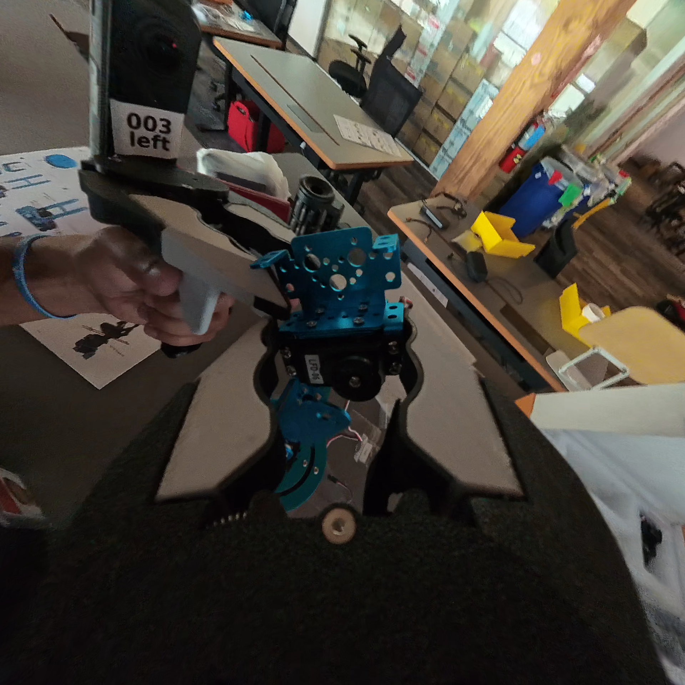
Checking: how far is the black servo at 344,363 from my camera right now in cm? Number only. 12.6
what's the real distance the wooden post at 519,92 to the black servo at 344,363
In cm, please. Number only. 265.0
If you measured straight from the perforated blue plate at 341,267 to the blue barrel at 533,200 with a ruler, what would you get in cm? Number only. 415.0
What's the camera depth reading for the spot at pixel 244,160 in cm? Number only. 58.6
